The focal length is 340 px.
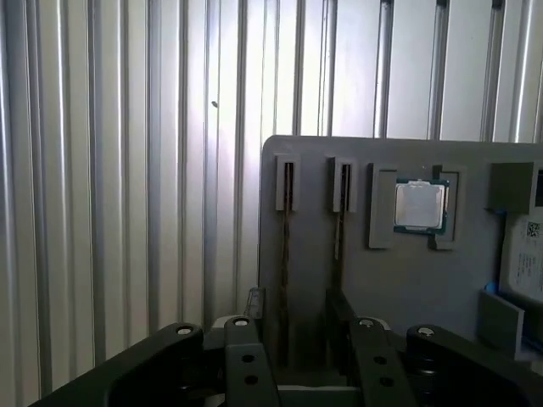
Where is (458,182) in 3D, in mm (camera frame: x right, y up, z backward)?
(125, 17, -224)

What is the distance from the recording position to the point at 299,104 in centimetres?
23.3

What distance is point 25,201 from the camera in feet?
0.766

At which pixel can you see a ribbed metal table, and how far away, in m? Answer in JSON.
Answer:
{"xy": [102, 170], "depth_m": 0.233}

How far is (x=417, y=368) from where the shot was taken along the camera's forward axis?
108mm

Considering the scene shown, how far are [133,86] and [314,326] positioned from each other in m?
0.211

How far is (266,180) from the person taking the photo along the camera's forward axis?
0.230 m

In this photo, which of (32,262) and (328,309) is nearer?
(328,309)

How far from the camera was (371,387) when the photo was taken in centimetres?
7.8

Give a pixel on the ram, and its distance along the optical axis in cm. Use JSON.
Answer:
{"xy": [285, 253], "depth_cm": 23.3}

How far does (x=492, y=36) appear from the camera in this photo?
23.2 cm

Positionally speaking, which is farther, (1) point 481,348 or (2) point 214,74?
(2) point 214,74

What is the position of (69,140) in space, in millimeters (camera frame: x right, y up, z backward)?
(-141, 47, -230)

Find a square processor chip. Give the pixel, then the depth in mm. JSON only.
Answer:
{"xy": [421, 205], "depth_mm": 226}

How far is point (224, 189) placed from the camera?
23.7cm

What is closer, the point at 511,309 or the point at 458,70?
the point at 511,309

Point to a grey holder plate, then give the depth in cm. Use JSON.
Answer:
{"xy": [407, 280], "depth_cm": 24.0}

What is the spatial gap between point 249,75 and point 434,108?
0.133 metres

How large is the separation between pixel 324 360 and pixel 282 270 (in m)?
0.075

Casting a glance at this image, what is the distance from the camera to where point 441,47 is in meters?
0.232

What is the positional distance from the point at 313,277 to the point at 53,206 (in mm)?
190
